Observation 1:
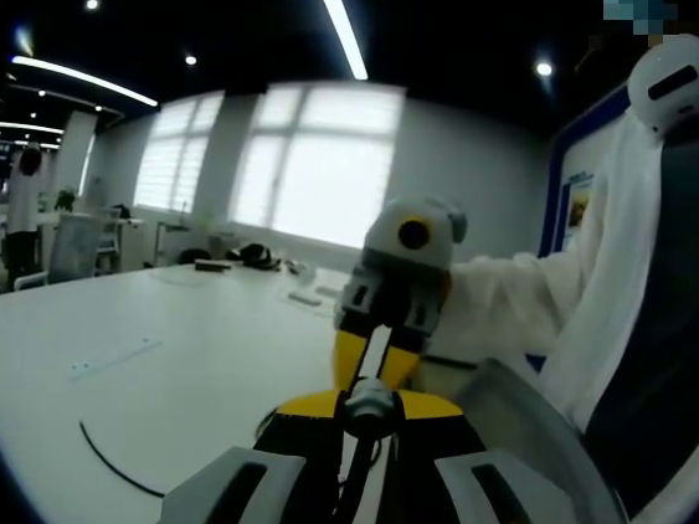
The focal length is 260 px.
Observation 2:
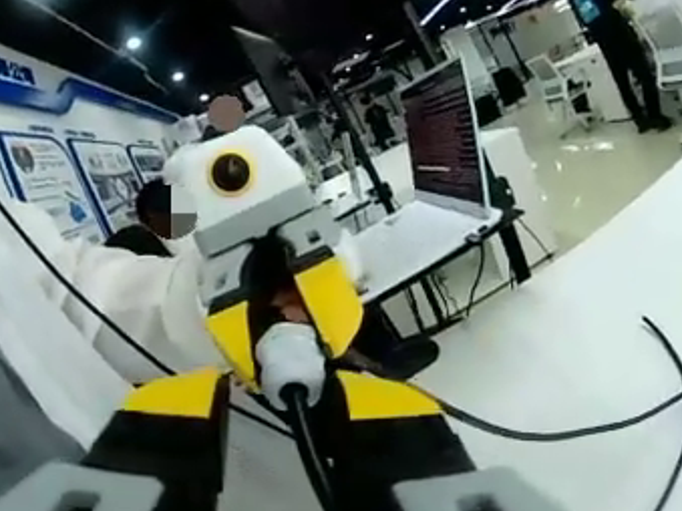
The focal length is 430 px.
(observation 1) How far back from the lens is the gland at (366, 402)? 0.09 m
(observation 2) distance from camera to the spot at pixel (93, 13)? 2.57 m
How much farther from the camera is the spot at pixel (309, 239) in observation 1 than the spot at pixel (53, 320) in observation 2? 2.26 m
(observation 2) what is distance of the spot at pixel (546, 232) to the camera 2.14 m
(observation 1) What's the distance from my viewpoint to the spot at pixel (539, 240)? 2.05 m
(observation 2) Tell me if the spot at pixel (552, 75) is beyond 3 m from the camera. yes
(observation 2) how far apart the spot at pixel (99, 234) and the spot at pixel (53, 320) 2.35 m
